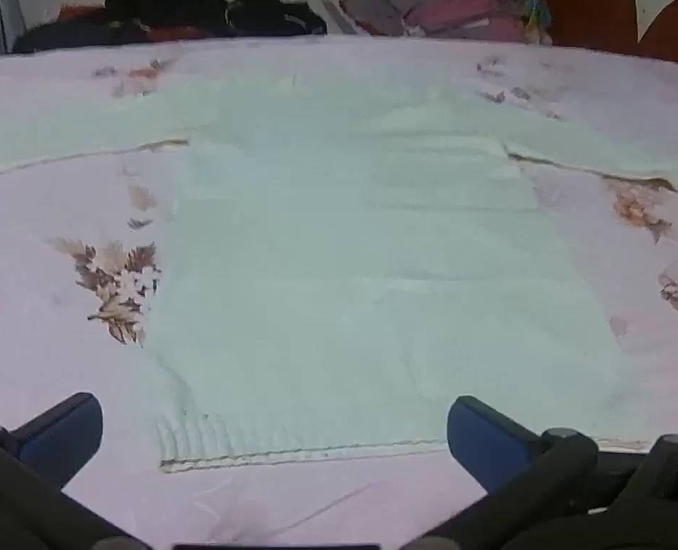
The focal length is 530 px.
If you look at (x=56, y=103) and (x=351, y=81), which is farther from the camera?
(x=351, y=81)

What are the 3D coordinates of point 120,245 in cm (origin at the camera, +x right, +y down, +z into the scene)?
(-18.8, -2.5, 43.1)

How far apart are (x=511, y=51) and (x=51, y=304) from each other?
34.66 inches

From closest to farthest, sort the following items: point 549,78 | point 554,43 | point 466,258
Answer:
point 466,258 < point 549,78 < point 554,43

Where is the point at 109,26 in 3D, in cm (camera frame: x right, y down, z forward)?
(-64.6, -72.7, 131.4)

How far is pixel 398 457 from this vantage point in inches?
12.43

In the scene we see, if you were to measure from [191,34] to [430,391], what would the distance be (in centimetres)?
138.4

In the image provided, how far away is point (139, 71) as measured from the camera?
70.4 cm

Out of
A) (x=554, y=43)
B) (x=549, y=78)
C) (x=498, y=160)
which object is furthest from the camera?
(x=554, y=43)

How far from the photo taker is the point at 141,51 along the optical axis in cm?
76.7

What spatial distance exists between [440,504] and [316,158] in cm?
37.9

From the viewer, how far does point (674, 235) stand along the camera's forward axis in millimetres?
529

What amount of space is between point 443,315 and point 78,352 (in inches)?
10.78

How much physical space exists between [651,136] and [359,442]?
27.47 inches

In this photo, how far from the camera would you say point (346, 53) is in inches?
31.54

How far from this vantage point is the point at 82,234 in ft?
1.439

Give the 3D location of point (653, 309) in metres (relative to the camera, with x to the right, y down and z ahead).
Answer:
(0.298, 0.032, 0.438)

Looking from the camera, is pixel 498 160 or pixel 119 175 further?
pixel 498 160

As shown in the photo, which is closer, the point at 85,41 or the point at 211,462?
the point at 211,462

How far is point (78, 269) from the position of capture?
0.405 meters

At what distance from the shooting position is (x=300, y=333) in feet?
1.250

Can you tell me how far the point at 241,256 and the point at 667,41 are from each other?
143.5cm

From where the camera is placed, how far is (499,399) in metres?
0.353
